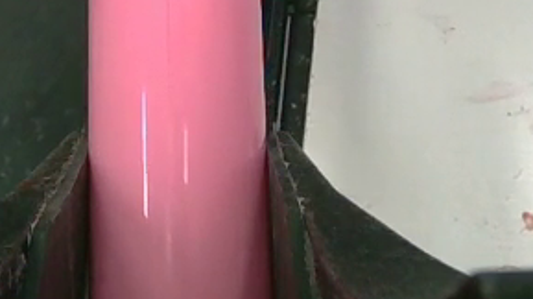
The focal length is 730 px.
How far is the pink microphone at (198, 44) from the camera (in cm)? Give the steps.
True span ≈ 3.1 cm
Edges: (88, 46), (260, 44)
Span in pixels = √((260 - 88)² + (46 - 44)²) = 172 px
Distance from the camera = focal length · true span / span in pixels = 730 · 3.1 / 172 = 13.2 cm
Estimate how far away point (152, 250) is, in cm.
11.6
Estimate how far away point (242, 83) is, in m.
0.128
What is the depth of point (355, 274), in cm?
7.5
